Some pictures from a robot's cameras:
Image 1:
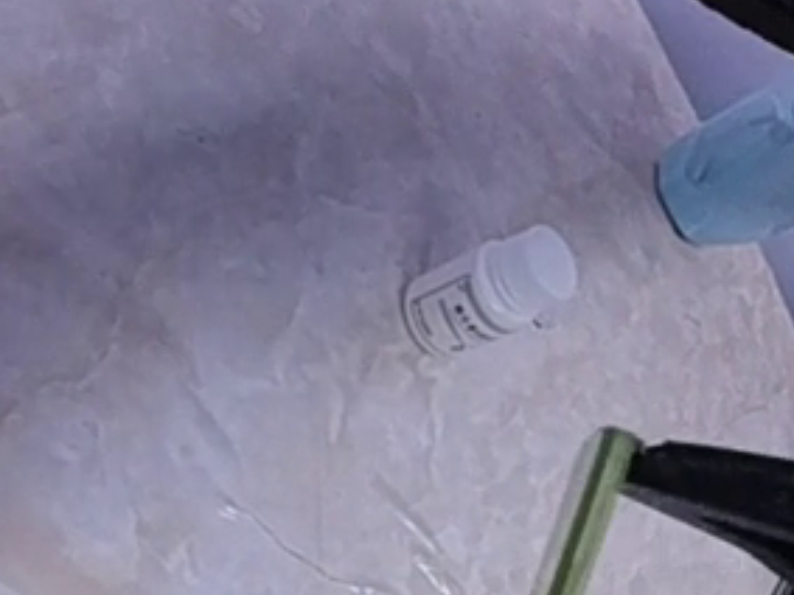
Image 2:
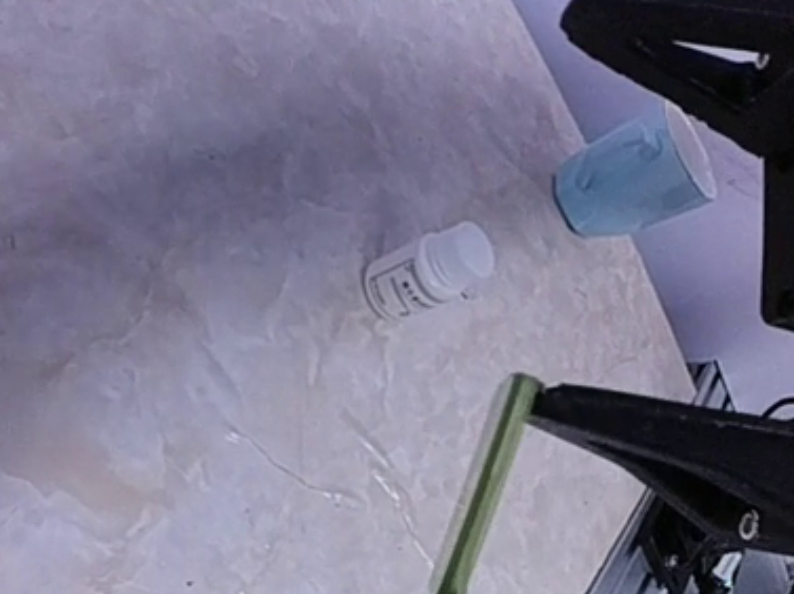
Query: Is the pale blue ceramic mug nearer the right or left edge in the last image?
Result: right
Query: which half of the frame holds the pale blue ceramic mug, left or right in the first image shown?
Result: right
